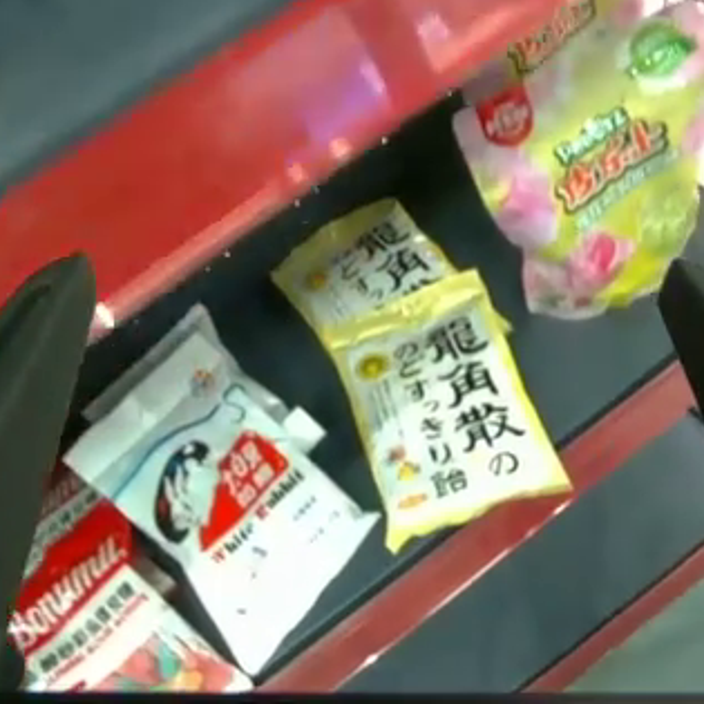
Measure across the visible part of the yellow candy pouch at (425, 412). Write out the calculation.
Real span ≈ 12.3 cm
Edges: (360, 435), (518, 380)
Apparent span = sqrt((518 - 360)^2 + (435 - 380)^2) = 167 px
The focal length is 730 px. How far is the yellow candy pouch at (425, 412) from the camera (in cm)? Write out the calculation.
Distance = focal length * real span / apparent span = 730 * 12.3 / 167 = 53.8 cm
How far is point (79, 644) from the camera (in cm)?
51.6
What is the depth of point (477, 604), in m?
0.855
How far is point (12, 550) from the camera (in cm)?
9.3
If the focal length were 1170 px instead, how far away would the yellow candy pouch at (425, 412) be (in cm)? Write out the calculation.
Distance = focal length * real span / apparent span = 1170 * 12.3 / 167 = 86.2 cm
